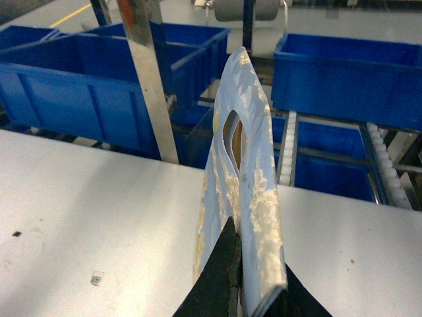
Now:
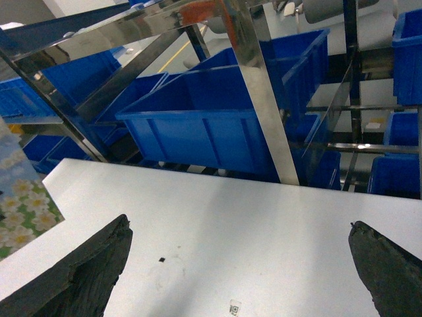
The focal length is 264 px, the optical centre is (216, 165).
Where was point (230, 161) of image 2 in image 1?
[116, 135]
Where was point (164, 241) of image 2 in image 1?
[23, 213]
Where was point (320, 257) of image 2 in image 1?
[186, 228]
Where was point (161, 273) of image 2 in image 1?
[14, 249]
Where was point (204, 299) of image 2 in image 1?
[64, 272]
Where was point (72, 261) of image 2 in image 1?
on the gripper
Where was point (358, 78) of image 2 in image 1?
hidden
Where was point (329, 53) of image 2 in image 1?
[227, 51]
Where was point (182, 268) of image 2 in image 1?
[42, 242]
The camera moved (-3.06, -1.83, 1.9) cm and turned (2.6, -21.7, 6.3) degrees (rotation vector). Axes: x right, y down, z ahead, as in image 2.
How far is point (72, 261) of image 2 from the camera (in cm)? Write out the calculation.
In image 1: it moves with the camera, so can't triangulate
Depth ≈ 7.2 cm
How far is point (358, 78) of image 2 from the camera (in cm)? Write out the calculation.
In image 1: hidden, so can't triangulate
Depth ≈ 94.6 cm
